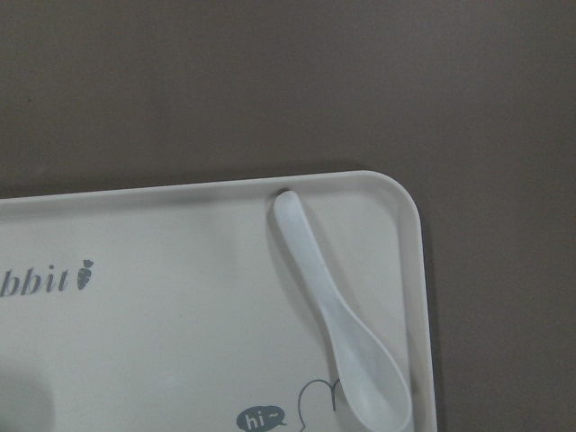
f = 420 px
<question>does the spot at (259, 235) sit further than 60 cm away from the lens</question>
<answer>No.</answer>
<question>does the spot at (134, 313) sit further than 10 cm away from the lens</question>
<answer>Yes.</answer>
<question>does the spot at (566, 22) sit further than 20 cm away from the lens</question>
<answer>Yes.</answer>
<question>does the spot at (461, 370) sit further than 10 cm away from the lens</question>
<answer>Yes.</answer>
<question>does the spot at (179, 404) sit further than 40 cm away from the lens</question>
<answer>No.</answer>
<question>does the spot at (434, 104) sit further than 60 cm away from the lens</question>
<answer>No.</answer>
